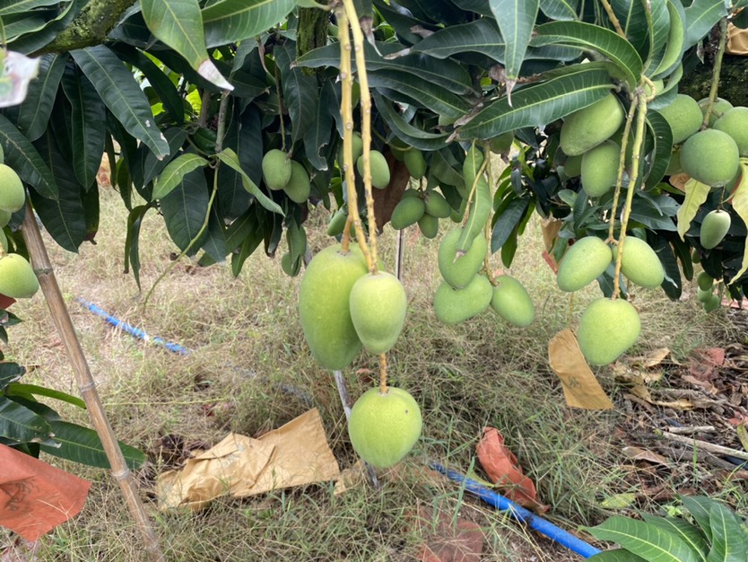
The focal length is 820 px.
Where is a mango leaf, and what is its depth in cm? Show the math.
Position in the image: (400, 63)
Edges: (296, 59), (468, 75)
Size in pixels = sqrt((468 - 296)**2 + (75 - 59)**2) = 173 px
Physical size ~ 21.6 cm
Distance = focal length * physical size / size in pixels = 820 * 21.6 / 173 = 102.4 cm
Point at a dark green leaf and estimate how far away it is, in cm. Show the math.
Position in the image: (539, 104)
Edges: (460, 133), (609, 79)
Size in pixels = sqrt((609 - 460)**2 + (133 - 79)**2) = 158 px
Physical size ~ 18.4 cm
Distance = focal length * physical size / size in pixels = 820 * 18.4 / 158 = 95.5 cm
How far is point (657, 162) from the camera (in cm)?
102.6
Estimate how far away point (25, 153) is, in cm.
110.9
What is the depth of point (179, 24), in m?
0.847
